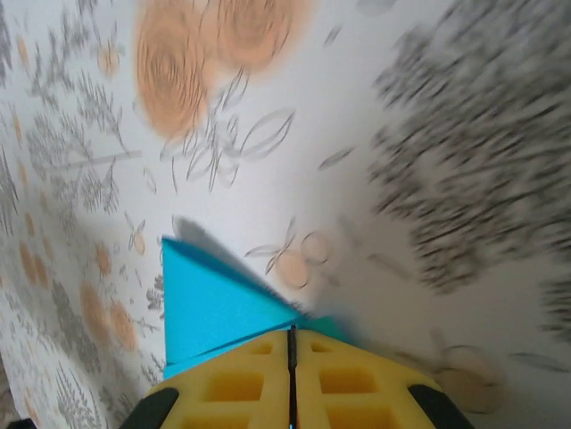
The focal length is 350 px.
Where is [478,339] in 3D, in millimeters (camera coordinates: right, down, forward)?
(37, 24, 67)

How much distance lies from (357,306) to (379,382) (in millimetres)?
21

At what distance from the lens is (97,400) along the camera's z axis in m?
0.25

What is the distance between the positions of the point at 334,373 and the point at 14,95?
27.3cm

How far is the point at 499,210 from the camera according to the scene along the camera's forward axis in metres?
0.06

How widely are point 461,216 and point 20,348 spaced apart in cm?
54.9

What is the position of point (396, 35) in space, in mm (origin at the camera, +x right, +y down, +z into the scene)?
(21, -34, 66)

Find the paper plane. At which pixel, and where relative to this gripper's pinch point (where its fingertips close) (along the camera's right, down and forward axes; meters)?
(210, 305), offset (-0.028, -0.005, 0.025)

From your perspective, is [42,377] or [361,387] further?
[42,377]

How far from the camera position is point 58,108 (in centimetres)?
18.5

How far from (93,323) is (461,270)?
230 millimetres

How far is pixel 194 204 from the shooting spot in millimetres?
120

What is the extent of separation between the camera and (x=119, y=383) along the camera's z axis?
21.3 cm

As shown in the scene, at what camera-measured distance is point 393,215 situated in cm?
7.4

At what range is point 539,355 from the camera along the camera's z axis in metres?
0.06

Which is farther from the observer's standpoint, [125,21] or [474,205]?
[125,21]

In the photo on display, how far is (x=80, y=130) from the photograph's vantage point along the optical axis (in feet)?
0.56

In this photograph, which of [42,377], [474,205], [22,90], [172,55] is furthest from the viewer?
[42,377]
